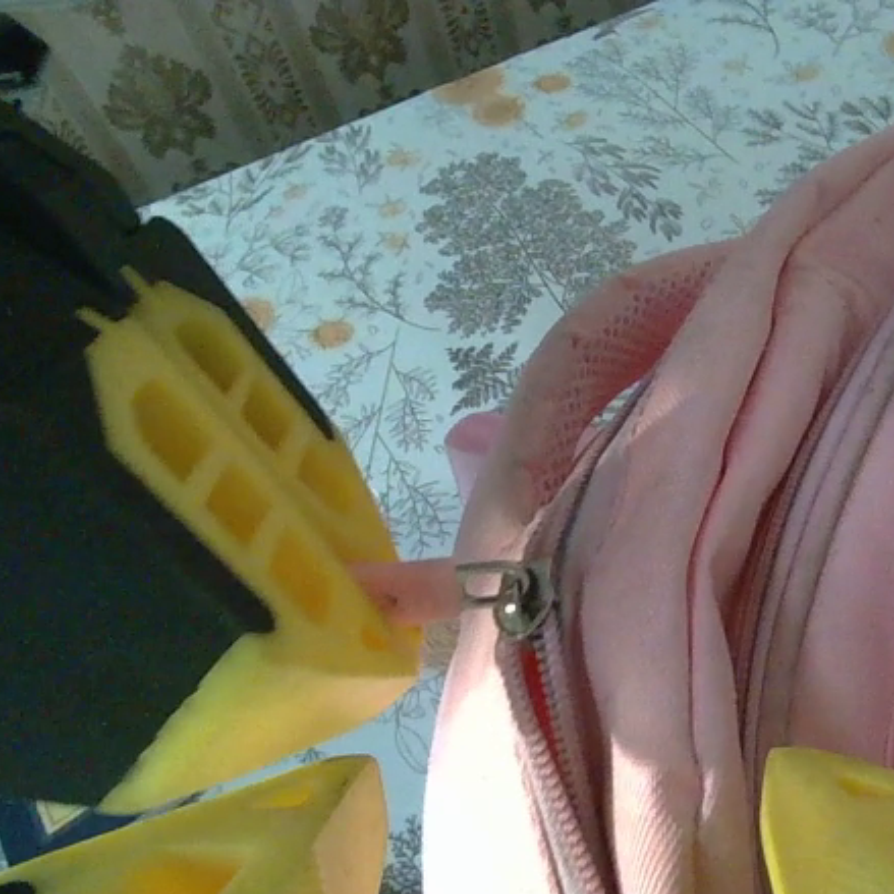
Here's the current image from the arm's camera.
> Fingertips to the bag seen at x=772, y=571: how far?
49 millimeters
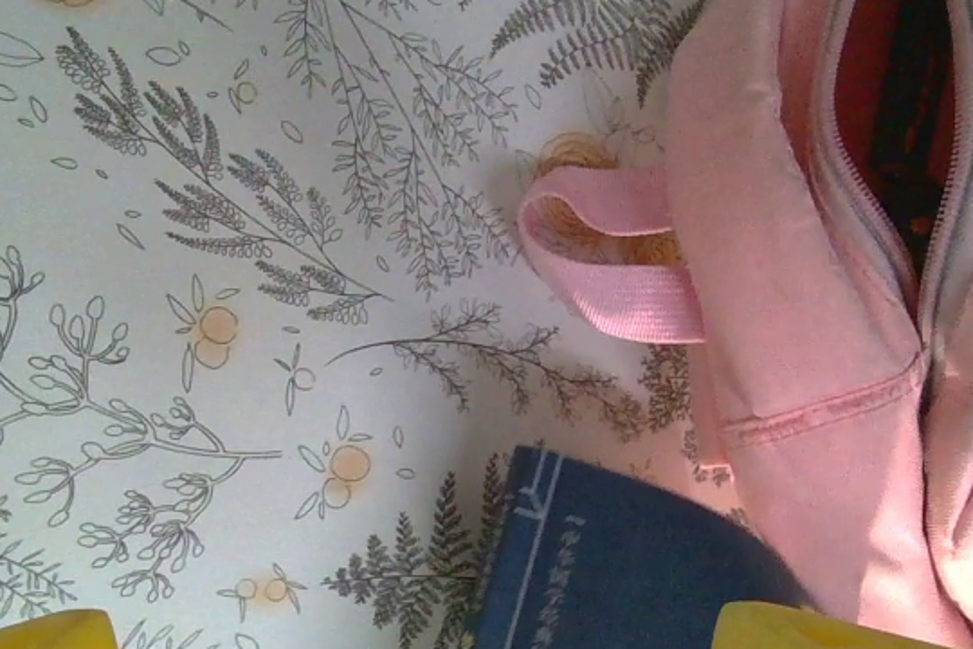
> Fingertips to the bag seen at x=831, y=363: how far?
157 millimeters
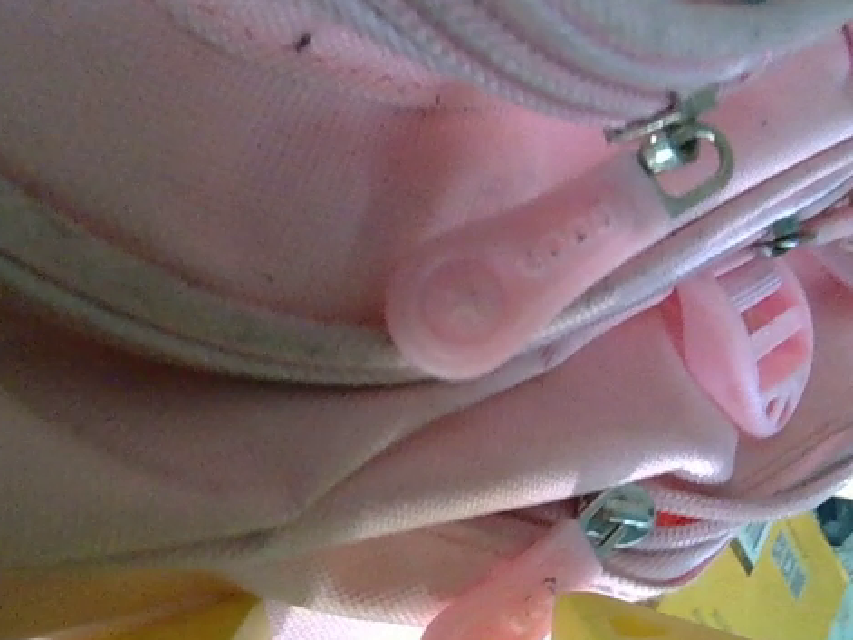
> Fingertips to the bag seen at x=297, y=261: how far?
51 millimeters
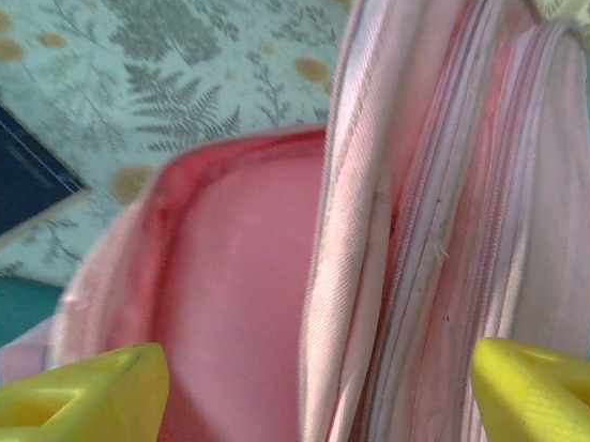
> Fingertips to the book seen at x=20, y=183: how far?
286 millimeters
